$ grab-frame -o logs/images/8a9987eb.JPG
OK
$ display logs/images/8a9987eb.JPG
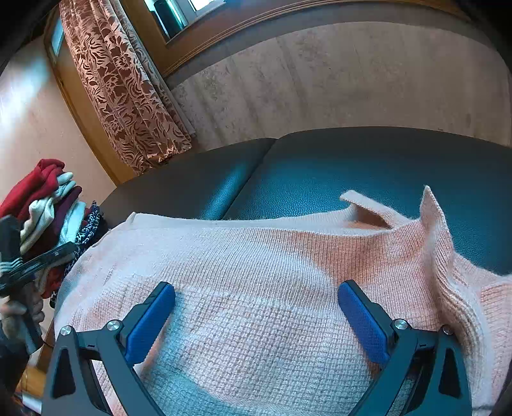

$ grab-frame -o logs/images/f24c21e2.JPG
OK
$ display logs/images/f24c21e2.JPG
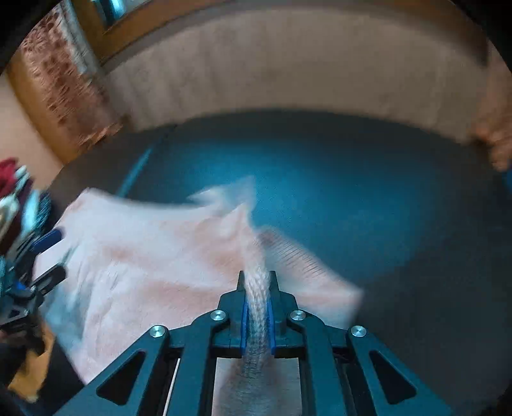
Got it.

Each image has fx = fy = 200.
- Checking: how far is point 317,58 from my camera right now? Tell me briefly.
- That's 34.5 centimetres.
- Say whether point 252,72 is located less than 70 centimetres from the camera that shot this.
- Yes
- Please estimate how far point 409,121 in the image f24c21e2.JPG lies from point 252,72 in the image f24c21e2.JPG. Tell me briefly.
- Around 46.7 centimetres.
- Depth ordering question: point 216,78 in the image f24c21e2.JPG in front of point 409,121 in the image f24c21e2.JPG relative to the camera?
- No
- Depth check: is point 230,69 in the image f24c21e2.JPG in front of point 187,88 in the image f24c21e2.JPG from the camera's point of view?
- Yes
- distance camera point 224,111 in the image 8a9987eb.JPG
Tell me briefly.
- It's roughly 56.5 centimetres from the lens.
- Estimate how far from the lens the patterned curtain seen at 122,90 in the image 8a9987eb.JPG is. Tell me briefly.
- Around 43.6 centimetres.
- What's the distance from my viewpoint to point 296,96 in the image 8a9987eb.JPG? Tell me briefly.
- I'd estimate 44.6 centimetres.
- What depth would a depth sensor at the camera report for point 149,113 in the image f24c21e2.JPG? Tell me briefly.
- It's roughly 60.8 centimetres from the lens.
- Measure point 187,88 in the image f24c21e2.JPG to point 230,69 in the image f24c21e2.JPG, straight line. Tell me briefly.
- approx 17.1 centimetres
